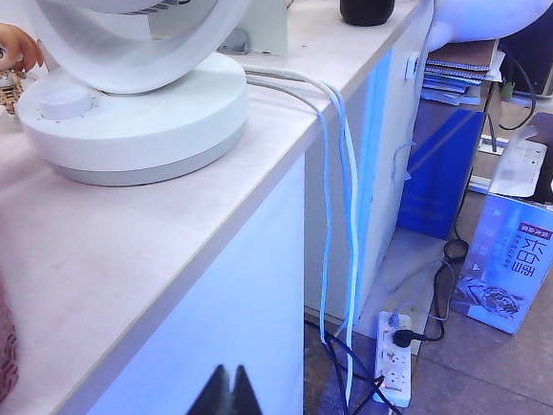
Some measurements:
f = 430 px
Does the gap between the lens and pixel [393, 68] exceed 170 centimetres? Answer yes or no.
no

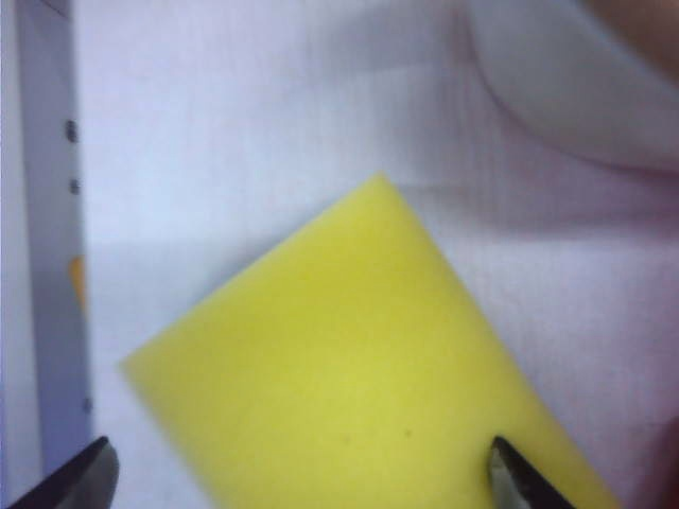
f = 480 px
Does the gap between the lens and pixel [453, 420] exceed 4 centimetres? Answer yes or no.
yes

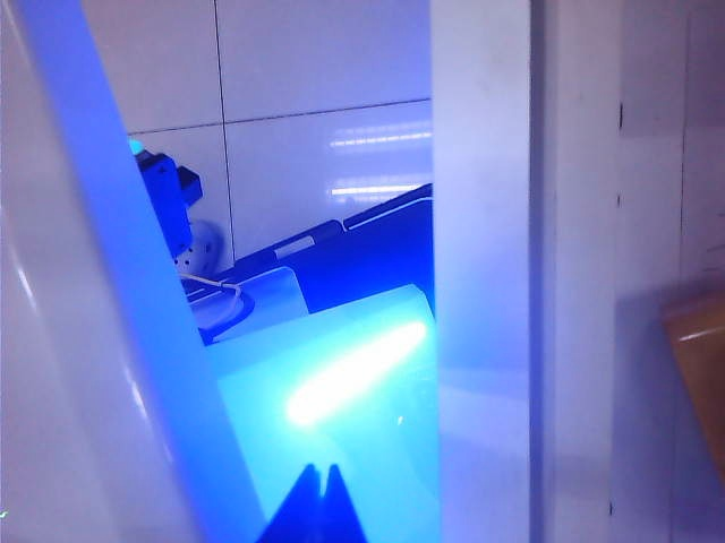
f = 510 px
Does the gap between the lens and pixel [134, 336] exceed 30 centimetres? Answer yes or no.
no

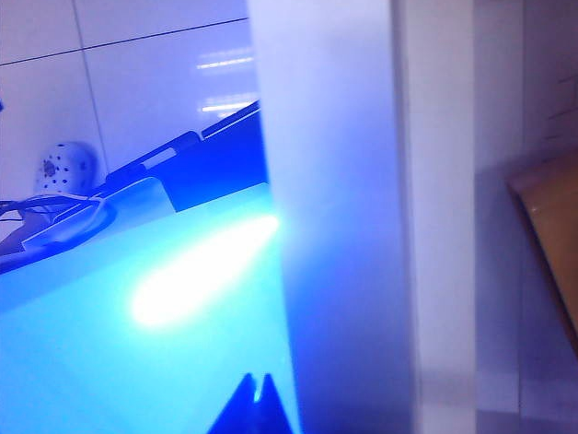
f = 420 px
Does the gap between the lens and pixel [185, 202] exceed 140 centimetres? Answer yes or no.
no

